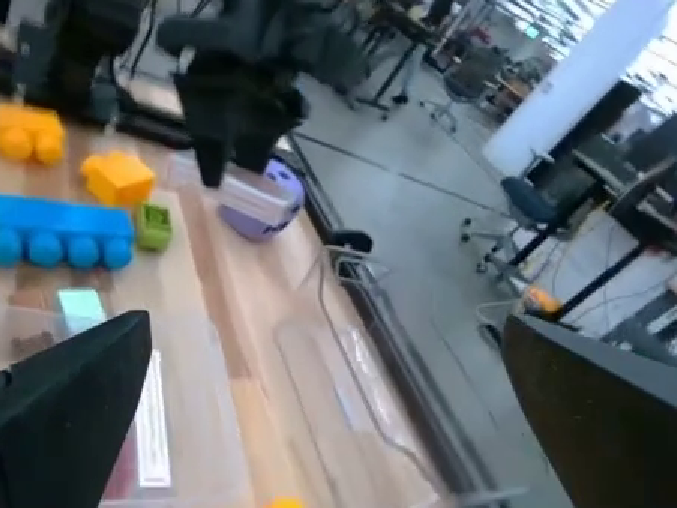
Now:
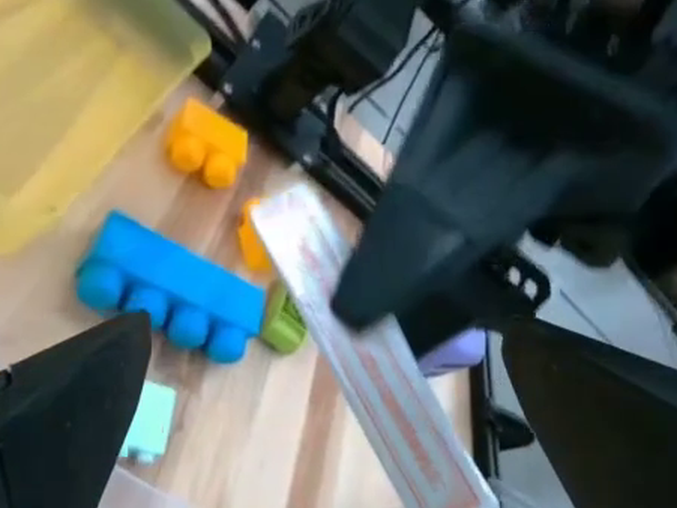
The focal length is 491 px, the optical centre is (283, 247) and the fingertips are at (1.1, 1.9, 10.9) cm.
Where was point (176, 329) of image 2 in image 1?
[74, 256]
